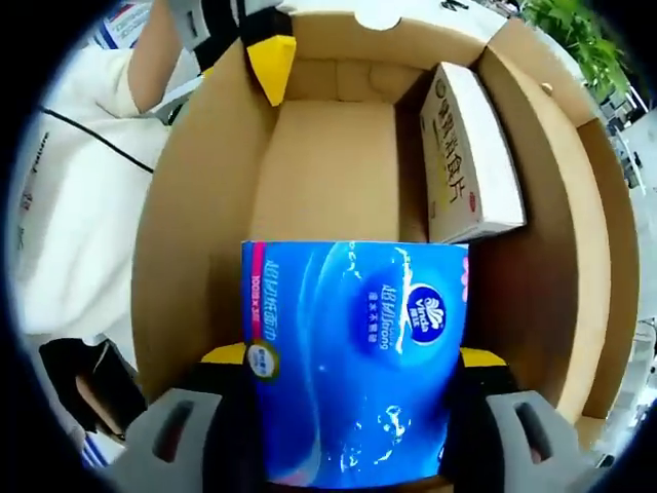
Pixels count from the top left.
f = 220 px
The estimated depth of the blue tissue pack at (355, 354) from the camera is 7.0 cm.
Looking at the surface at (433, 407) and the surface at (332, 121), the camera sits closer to the surface at (433, 407).
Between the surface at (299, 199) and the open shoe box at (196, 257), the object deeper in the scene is the surface at (299, 199).
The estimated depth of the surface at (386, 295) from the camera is 7.3 cm.
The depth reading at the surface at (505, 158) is 7.9 cm.
